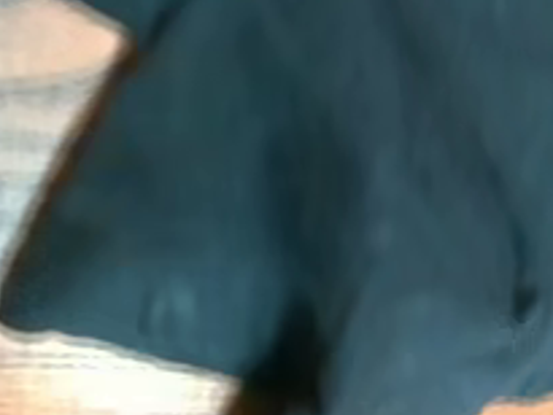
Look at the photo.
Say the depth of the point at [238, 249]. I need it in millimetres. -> About 183 millimetres.
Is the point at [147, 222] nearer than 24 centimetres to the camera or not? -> Yes.
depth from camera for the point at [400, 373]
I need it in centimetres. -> About 20.9 centimetres.
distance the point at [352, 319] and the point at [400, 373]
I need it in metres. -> About 0.023 metres.
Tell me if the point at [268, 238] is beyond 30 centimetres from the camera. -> No.
